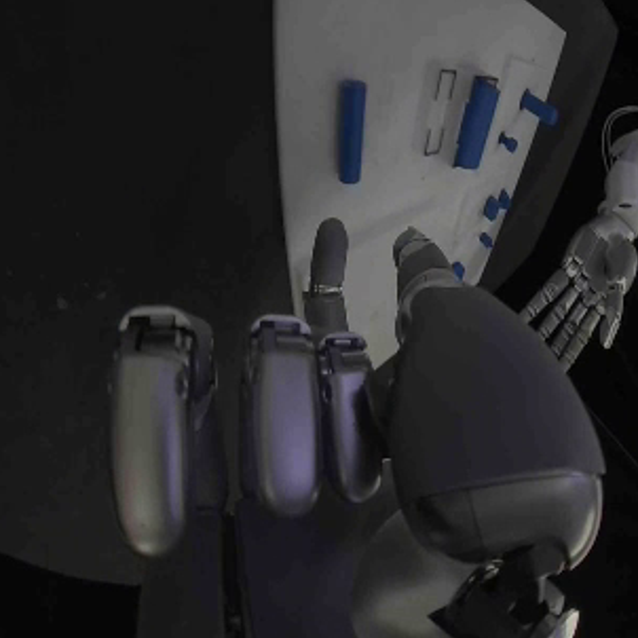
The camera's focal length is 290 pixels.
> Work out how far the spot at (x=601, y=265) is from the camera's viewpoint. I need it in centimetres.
Around 24.3 centimetres.
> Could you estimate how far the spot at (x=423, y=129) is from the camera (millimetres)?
About 185 millimetres from the camera.
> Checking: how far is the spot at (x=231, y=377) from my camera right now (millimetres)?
That's 240 millimetres.
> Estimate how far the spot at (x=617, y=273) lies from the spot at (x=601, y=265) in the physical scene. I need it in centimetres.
Just about 4.1 centimetres.
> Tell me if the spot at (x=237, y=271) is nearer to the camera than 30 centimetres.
Yes
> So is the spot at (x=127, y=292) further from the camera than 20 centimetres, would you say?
No
